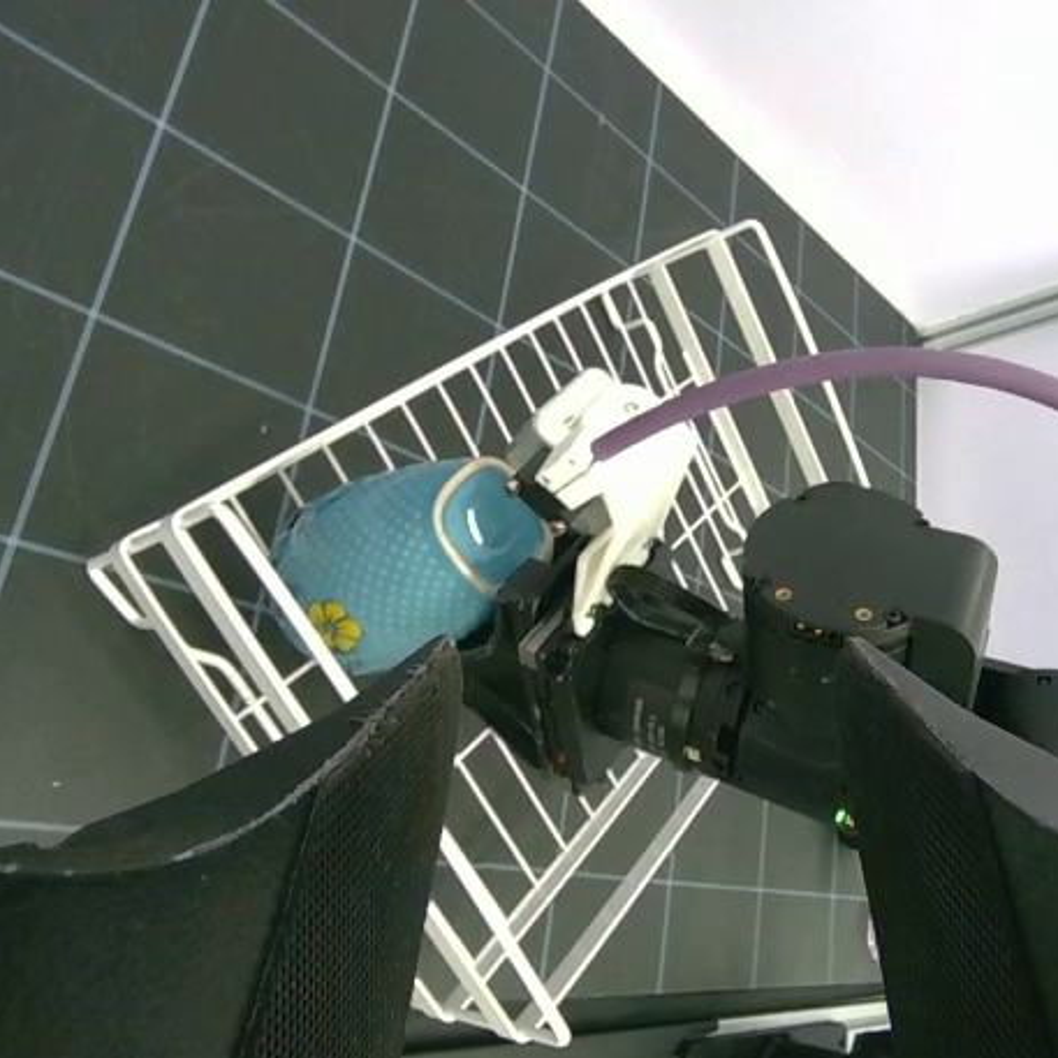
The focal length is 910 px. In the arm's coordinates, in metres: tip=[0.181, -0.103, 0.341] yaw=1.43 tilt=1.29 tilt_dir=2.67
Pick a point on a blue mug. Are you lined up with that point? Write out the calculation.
Blue mug: pixel (399, 556)
Where the gripper would land, going straight down: (42, 750)
Error right in the image ~ 0.062 m
Error up in the image ~ 0.065 m
Image right, in the arm's axes = (cos(yaw), sin(yaw)) = (cos(1.43), sin(1.43)) = (0.140, 0.990)
Image up, in the arm's axes = (-sin(yaw), cos(yaw)) = (-0.990, 0.140)
Move = error right * image right + error up * image up = 0.062 * (0.140, 0.990) + 0.065 * (-0.990, 0.140) = (-0.056, 0.070) m
Target = tip + move = (0.181, -0.103) + (-0.056, 0.070) = (0.125, -0.033) m
Length of the move = sqrt((-0.056)**2 + 0.070**2) = 0.090 m
Lined up (within 0.02 m)? 0.090 >= 0.02, so no
